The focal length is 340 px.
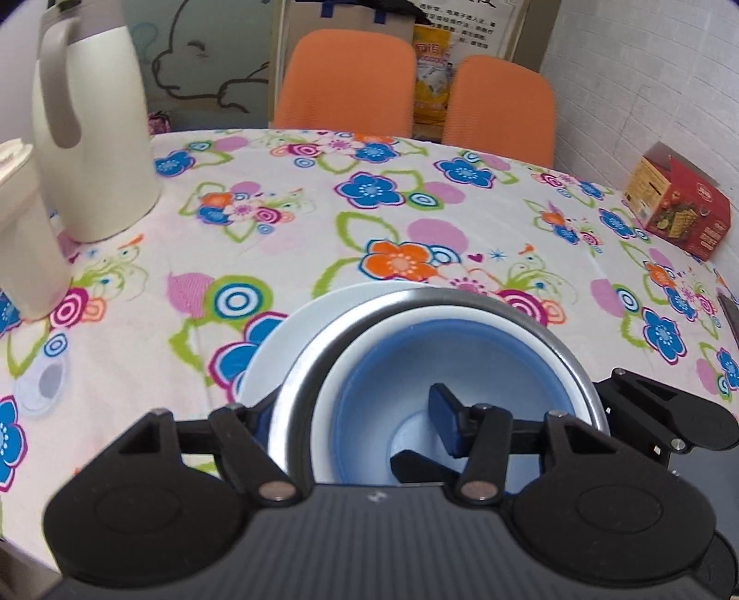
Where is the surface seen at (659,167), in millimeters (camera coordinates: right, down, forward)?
(541, -271, 462)

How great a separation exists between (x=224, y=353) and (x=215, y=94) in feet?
4.843

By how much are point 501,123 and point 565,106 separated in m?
0.409

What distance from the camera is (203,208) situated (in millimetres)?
317

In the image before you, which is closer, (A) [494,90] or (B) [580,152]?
(A) [494,90]

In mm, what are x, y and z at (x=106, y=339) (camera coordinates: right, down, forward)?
(-210, 25, 200)

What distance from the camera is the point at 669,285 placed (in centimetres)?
38.9

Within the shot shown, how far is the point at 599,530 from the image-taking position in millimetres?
43

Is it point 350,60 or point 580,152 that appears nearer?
point 350,60

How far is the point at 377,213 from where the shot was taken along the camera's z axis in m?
0.353

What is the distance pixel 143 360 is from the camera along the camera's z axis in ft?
0.652

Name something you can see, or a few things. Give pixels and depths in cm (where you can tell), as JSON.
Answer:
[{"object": "blue bowl", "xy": [379, 369], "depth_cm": 13.3}, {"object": "steel bowl", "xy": [560, 343]}, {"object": "white plate", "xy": [273, 350], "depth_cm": 16.8}, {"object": "dark phone", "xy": [729, 314]}, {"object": "red cracker box", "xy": [679, 203]}, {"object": "white bowl", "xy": [462, 318], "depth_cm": 14.0}]

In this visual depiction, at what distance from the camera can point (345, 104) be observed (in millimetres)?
797

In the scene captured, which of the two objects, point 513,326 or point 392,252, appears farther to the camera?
point 392,252

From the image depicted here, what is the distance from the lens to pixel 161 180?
0.345 metres

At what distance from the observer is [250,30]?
0.969 m

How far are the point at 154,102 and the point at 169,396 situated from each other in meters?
1.618

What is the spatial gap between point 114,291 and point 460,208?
0.375m
